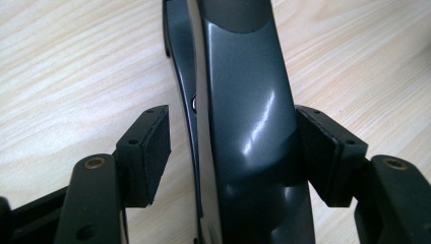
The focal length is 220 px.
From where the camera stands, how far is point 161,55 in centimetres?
16.7

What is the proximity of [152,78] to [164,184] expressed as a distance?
0.076 meters

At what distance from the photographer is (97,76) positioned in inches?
6.14

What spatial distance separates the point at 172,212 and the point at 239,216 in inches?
3.07

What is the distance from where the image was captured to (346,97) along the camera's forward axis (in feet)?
0.612

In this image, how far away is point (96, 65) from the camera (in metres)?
0.157

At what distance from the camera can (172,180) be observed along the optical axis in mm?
148

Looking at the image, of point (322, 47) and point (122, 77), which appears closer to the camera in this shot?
point (122, 77)

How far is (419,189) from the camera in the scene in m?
0.061

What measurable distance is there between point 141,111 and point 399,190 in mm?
142

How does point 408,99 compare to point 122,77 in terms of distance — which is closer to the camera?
point 122,77

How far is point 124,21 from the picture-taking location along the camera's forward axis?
169mm

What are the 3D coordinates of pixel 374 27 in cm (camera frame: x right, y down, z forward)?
(15.3, -9.1, 21.0)

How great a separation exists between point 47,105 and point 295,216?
163 mm

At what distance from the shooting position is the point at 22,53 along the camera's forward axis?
151 mm

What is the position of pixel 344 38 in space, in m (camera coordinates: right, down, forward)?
(0.119, -0.077, 0.201)

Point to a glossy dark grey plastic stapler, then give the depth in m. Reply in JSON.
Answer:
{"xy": [249, 126], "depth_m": 0.084}

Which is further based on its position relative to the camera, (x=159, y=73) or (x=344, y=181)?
(x=159, y=73)
